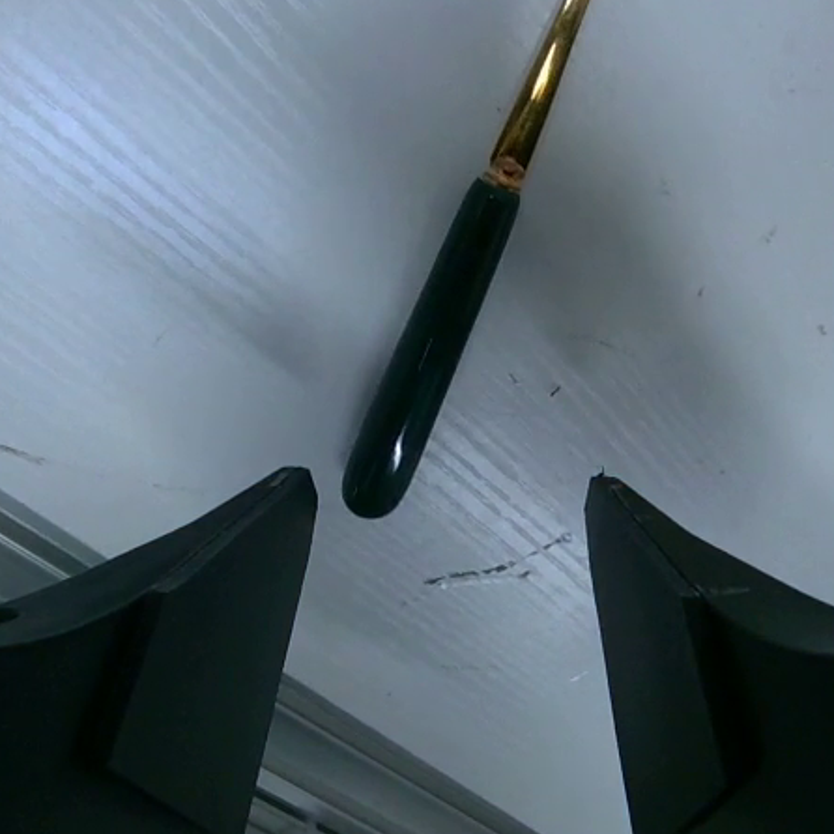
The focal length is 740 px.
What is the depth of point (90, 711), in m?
0.066
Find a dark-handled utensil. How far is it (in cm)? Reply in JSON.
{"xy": [401, 417], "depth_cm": 15.9}
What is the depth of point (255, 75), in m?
0.135
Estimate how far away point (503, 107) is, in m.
0.140
